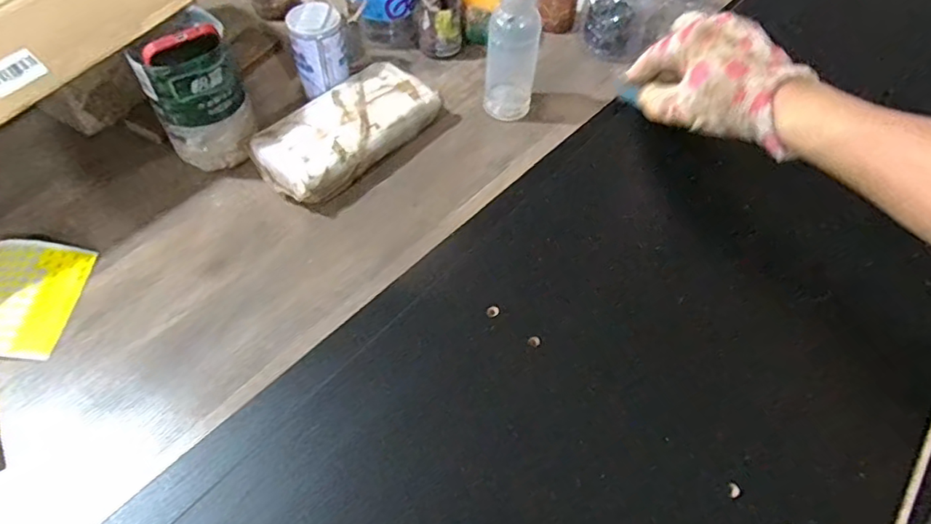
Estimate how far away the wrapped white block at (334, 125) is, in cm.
70.5
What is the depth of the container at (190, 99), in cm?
64.6
